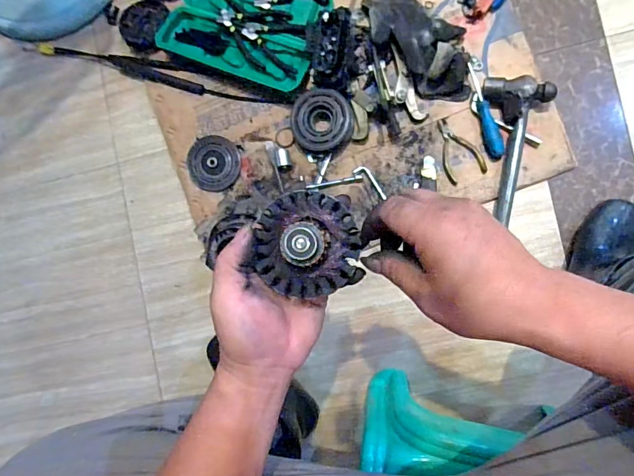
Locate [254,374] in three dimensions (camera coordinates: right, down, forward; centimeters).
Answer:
(-4.3, 9.9, 30.2)

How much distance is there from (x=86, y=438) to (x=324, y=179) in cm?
54.0

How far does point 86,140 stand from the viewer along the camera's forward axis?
0.939 meters

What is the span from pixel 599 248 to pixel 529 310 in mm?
534

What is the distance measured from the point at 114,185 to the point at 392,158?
0.571 m

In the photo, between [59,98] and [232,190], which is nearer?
[232,190]

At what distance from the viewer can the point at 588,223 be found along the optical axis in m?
0.652

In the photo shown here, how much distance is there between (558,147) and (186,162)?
68.9 centimetres

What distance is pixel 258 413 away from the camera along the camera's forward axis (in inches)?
12.15

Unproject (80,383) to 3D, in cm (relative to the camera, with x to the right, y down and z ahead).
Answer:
(-47.5, 30.0, 89.2)

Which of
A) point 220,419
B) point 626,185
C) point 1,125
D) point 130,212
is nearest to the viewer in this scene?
point 220,419

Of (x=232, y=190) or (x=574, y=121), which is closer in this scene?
(x=574, y=121)

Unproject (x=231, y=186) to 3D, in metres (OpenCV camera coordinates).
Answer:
(-0.162, -0.099, 0.838)

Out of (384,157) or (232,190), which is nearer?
(384,157)

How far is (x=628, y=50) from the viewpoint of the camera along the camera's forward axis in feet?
2.238

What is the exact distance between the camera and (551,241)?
70.1cm

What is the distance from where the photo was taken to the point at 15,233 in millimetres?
964

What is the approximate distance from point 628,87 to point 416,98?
0.374m

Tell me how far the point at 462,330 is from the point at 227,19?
779mm

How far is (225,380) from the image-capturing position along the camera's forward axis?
11.82 inches

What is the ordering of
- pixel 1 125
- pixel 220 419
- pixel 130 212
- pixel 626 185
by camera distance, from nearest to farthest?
pixel 220 419
pixel 626 185
pixel 130 212
pixel 1 125

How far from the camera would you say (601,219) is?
2.109ft

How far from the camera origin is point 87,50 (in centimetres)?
94.8
